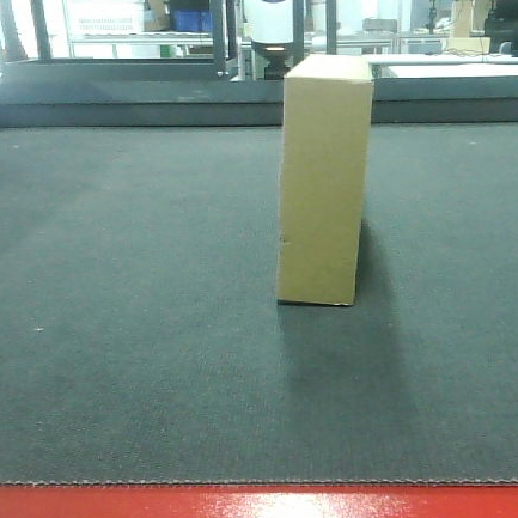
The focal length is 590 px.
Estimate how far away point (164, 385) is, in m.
0.334
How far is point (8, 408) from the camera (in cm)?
31.6
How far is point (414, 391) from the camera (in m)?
0.321
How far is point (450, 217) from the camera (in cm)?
60.7
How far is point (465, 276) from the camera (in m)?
0.465
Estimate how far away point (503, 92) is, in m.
1.042
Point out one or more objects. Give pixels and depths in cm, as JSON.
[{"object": "tan cardboard box", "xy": [327, 99], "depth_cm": 35.4}, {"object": "dark grey conveyor belt", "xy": [99, 259], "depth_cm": 52.5}, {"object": "dark metal frame structure", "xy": [214, 69], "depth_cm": 182.7}]
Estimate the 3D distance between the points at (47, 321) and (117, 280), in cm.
7.4
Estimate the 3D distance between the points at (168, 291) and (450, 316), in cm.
21.3
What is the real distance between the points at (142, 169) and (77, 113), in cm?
36.7
